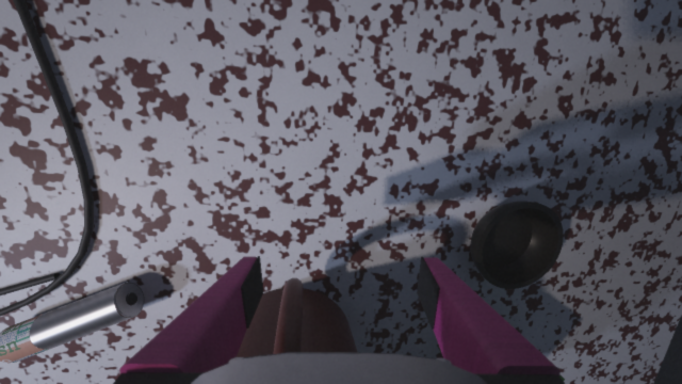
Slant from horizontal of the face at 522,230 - 0°
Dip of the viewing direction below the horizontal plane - 75°
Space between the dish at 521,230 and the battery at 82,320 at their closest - 21.3 centimetres
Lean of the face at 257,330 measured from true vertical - 4°
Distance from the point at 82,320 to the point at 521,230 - 27.9 centimetres
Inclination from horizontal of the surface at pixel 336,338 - 86°
